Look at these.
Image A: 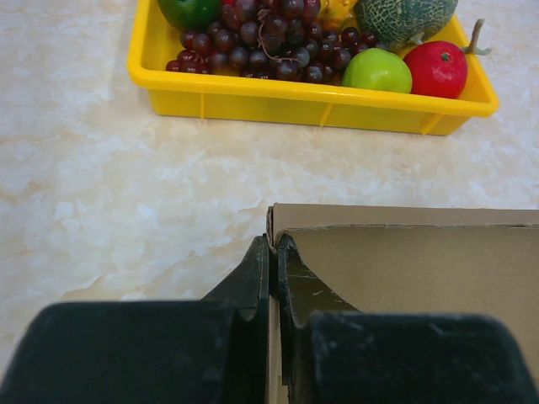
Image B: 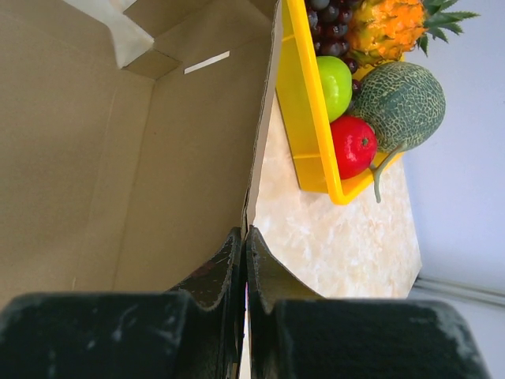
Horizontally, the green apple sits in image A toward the right.
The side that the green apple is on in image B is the right.
